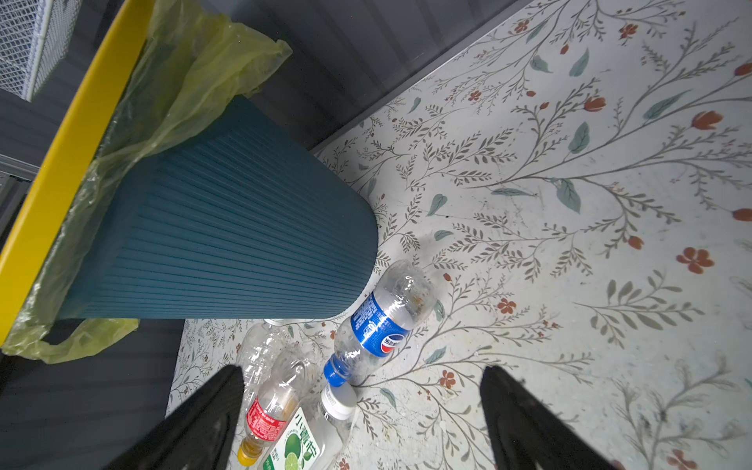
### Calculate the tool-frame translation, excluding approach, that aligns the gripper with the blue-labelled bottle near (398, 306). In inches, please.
right by 1.5 in; down by 3.8 in

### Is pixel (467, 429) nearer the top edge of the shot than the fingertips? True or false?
false

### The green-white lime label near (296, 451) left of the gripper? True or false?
true

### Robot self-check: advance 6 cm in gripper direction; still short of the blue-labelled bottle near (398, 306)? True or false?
true

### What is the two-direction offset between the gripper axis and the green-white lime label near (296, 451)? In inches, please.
left by 2.9 in; down by 10.4 in

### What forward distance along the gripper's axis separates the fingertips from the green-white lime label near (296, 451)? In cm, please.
~10.3 cm

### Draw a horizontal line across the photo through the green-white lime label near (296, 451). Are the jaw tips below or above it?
above

